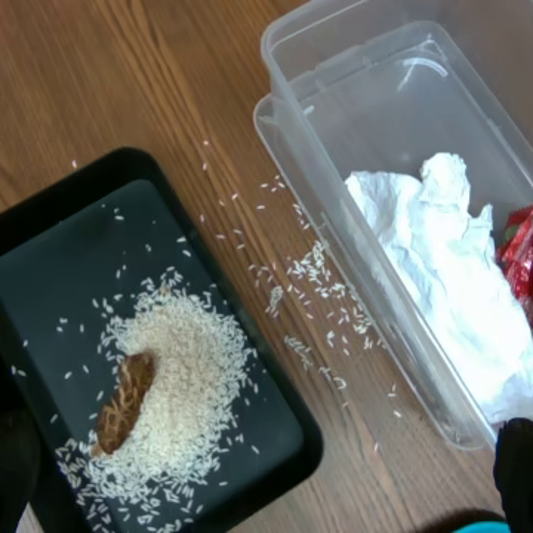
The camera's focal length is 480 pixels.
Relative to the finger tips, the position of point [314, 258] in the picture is higher.
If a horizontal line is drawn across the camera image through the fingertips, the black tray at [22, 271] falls above it.
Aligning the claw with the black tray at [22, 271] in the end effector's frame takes 19.4 cm left and 9.6 cm down.
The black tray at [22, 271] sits 34.3 cm from the gripper's fingertips.
